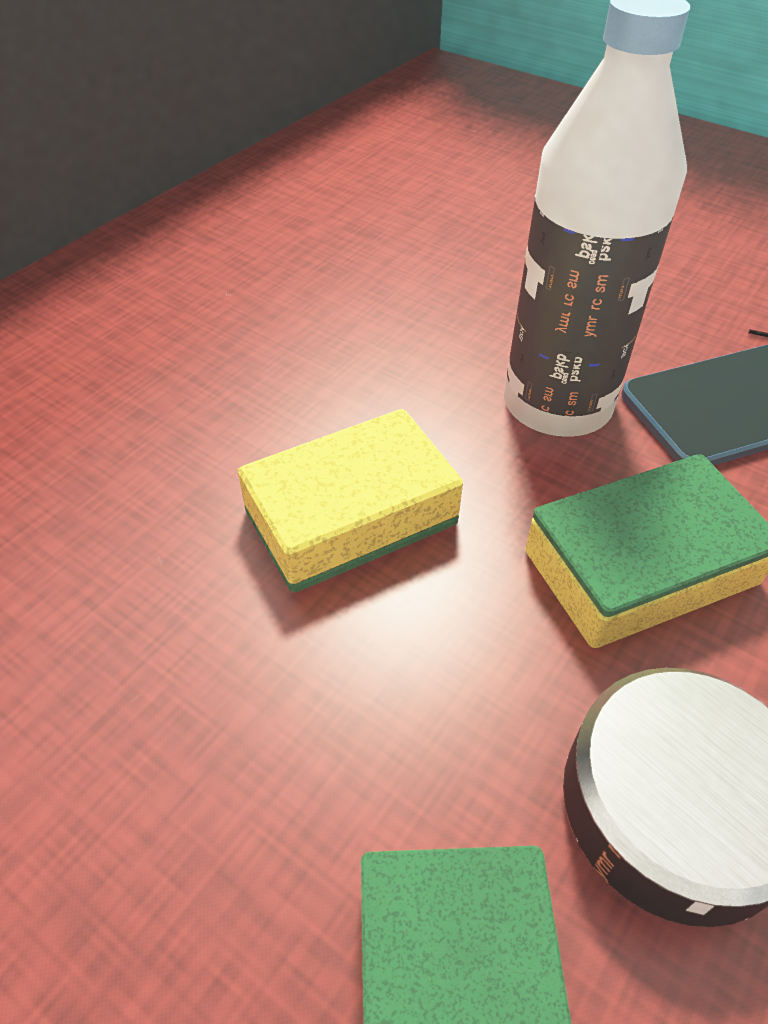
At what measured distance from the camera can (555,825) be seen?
0.966 feet

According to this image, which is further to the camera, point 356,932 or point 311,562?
point 311,562

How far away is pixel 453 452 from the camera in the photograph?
42.3 centimetres

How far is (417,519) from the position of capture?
36.9 centimetres

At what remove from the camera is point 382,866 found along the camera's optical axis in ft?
0.84

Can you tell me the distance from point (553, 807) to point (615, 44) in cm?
29.5

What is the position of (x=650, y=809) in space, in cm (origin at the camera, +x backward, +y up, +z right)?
(-26.4, -10.0, 9.0)

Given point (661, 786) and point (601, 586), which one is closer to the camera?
point (661, 786)

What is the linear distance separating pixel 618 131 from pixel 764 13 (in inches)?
18.12

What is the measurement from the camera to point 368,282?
20.78 inches

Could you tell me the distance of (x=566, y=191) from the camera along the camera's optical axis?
1.103ft

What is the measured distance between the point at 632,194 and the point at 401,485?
0.517ft

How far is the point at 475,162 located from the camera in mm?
642

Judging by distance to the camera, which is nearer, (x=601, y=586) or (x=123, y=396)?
(x=601, y=586)

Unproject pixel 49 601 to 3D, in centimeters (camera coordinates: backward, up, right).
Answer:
(-35.9, -4.1, -15.3)

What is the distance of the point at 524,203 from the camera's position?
598 millimetres

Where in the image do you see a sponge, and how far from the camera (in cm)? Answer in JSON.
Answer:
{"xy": [349, 498], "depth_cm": 35.8}

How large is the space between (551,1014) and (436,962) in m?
0.04
